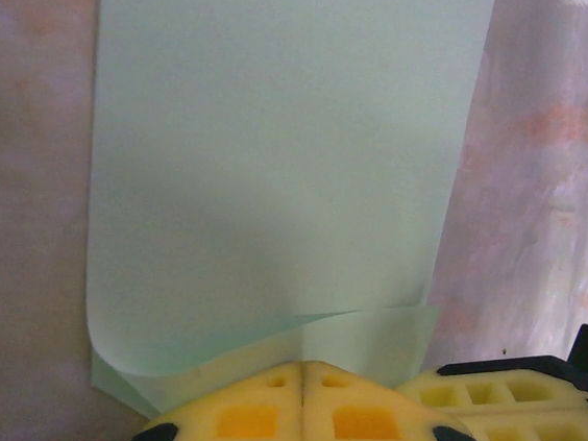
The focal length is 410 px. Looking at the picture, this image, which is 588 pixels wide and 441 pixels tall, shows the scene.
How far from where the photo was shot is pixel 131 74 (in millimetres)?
57

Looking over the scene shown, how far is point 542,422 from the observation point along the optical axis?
0.10 m

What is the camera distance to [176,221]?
0.07m

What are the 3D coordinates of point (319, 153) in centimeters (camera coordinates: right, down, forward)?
(0.5, -1.4, 8.5)

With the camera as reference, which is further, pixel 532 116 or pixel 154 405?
pixel 532 116

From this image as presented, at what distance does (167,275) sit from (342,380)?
0.131 ft

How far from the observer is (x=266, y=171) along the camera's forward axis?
0.250ft

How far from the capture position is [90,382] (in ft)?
0.20

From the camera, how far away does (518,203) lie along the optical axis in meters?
0.18

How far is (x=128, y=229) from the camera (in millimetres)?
61

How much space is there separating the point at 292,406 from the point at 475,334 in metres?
0.13

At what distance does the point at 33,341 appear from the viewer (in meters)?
0.06

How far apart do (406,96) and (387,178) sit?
0.068 ft

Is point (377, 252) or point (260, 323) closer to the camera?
point (260, 323)

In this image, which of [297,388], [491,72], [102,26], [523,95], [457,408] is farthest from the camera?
[523,95]

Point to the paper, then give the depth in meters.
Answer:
(277,168), 0.078 meters

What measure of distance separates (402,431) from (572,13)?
0.635 feet

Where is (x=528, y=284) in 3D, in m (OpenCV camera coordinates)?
(0.123, 0.034, 0.212)
